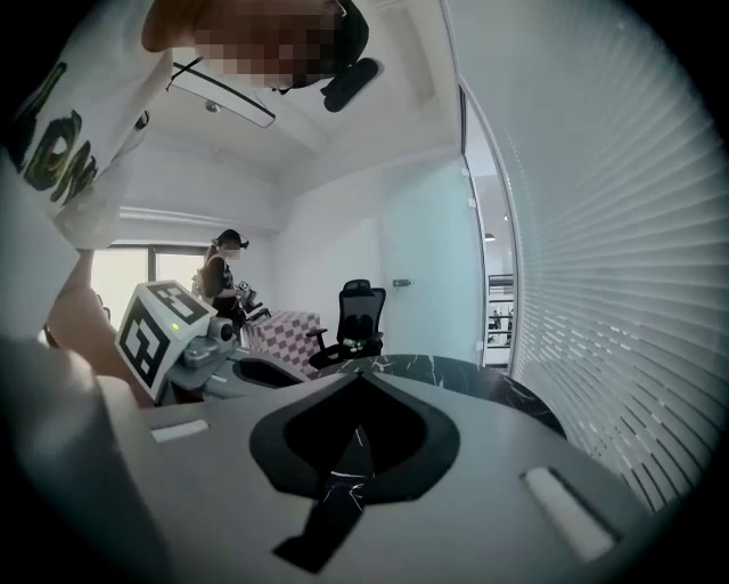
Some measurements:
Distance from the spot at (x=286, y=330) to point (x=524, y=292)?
160 cm

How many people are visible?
Two people.

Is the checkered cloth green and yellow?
No, it's pinkish-purple and white.

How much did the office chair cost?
The photo doesn't show what the chair cost, so I can't tell.

